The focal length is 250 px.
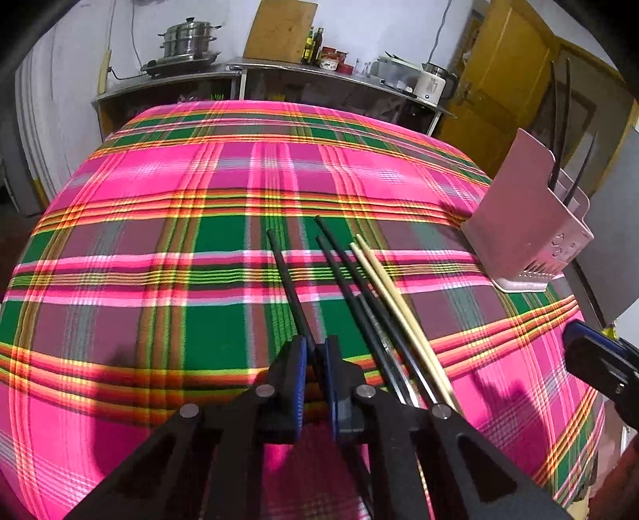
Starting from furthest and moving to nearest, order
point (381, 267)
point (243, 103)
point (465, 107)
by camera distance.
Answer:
point (465, 107)
point (243, 103)
point (381, 267)

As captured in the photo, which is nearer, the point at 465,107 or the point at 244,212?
the point at 244,212

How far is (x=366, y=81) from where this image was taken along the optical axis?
92.0cm

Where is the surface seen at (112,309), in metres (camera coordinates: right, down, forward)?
(-0.124, 0.018, 0.110)

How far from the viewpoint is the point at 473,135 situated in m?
1.19

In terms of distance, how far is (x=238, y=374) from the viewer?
0.369 ft

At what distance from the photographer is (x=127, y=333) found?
0.11 metres

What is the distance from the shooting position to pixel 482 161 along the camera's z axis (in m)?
1.38

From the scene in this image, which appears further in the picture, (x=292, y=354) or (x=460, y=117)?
(x=460, y=117)

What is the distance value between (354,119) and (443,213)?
29.3 centimetres

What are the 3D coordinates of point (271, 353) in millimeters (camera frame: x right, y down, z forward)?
(-24, 38, 123)

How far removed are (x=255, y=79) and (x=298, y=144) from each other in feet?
3.90

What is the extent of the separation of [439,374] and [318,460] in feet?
0.29

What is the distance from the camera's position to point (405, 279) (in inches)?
6.83

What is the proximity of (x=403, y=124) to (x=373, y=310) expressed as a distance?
5.617 ft

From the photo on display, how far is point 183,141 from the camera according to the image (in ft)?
0.77

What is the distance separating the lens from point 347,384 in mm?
83

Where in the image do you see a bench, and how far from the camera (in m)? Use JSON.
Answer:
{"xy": [168, 224], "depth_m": 0.156}
